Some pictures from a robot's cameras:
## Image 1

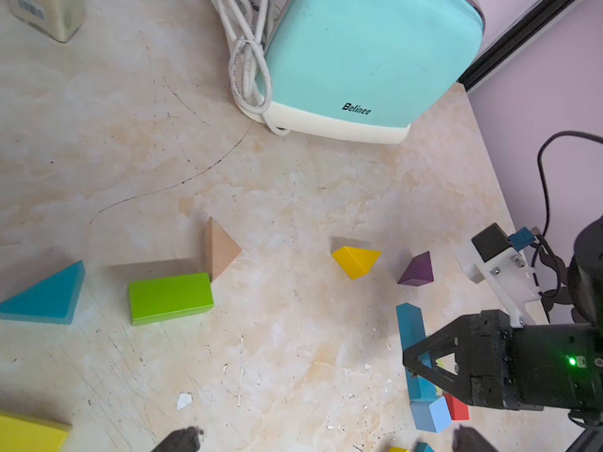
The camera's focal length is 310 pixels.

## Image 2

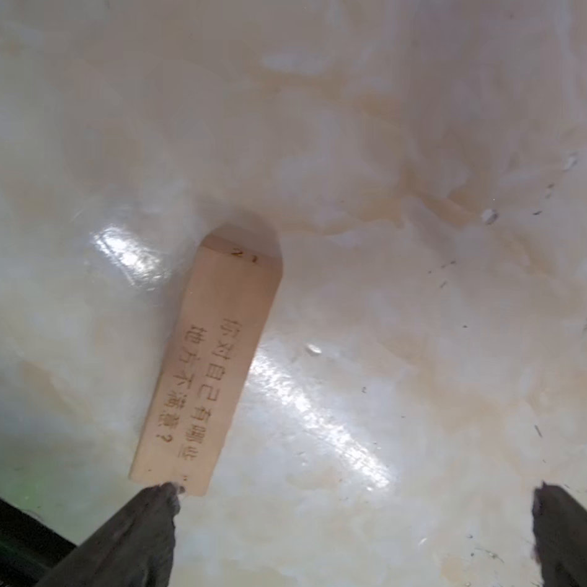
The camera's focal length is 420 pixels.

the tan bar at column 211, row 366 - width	0.024 m.
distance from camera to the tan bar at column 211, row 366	0.123 m.
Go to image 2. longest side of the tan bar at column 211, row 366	0.082 m.
